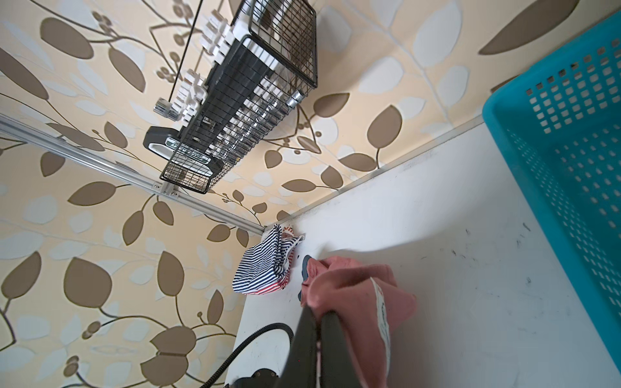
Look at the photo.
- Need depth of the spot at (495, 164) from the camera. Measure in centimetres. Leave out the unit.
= 36.0
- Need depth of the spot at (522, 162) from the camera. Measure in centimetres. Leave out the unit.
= 24.3
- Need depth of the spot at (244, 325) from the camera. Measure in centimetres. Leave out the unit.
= 77.9
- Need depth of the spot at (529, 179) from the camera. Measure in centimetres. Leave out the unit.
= 23.0
